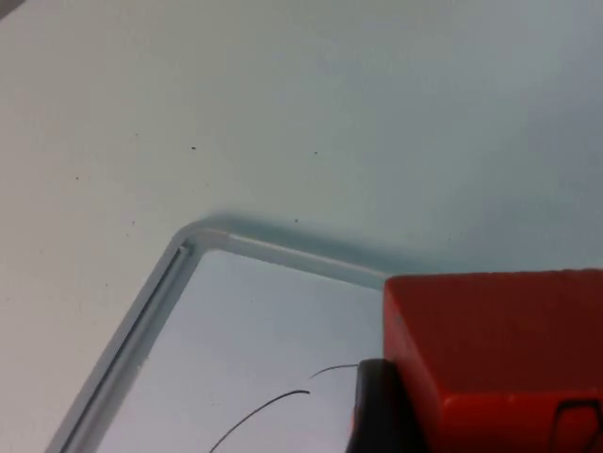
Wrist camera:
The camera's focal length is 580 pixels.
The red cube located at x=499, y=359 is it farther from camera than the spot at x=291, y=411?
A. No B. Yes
A. No
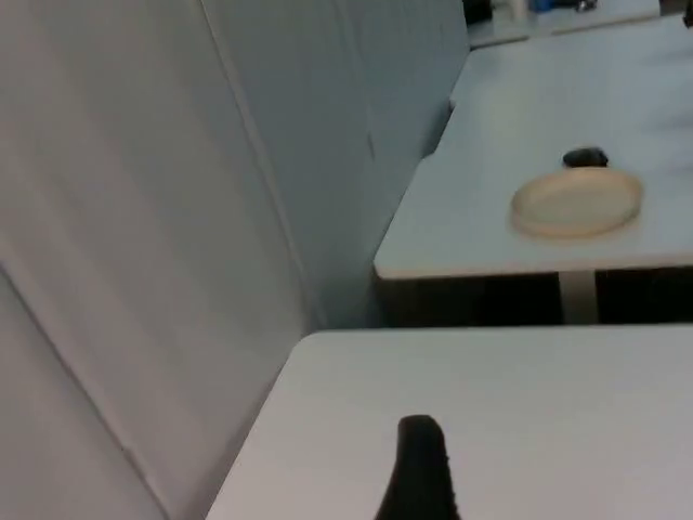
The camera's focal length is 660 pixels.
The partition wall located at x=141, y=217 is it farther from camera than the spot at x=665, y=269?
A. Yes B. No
B. No
